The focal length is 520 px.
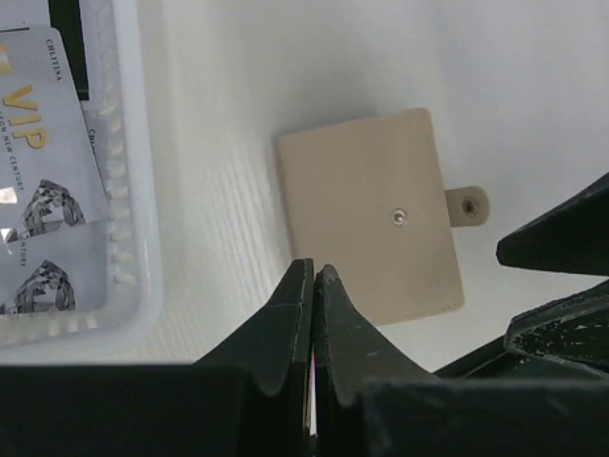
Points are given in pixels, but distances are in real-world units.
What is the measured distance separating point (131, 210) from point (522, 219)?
0.260 metres

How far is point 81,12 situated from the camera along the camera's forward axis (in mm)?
228

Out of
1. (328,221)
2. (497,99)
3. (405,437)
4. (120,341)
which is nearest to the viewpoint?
(405,437)

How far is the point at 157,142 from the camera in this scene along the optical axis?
0.247m

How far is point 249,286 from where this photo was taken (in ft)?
0.871

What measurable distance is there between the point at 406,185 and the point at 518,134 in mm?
137

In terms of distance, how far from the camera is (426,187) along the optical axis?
25.9 cm

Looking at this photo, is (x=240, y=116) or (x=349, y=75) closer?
(x=240, y=116)

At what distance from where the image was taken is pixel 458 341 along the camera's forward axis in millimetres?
322

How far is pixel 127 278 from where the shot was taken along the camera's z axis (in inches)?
8.99

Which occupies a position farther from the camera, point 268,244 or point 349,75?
point 349,75

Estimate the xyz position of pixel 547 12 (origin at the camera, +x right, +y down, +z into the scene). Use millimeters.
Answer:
(176, -157, 364)

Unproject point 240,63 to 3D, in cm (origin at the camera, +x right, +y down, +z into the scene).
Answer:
(-3.3, -8.6, 26.6)

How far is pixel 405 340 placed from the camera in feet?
1.003

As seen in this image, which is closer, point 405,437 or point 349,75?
point 405,437

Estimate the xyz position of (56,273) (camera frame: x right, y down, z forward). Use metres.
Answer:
(-0.108, 0.019, 0.223)

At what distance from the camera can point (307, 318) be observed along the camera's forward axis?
102 millimetres

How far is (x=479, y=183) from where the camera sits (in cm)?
33.2

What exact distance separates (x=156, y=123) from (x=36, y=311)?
0.328 ft

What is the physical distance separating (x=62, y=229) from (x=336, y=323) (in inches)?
6.62

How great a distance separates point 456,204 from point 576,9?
0.718 feet

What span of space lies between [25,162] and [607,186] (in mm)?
242

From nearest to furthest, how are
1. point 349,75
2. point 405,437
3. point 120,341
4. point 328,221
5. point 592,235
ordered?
point 405,437 → point 120,341 → point 592,235 → point 328,221 → point 349,75
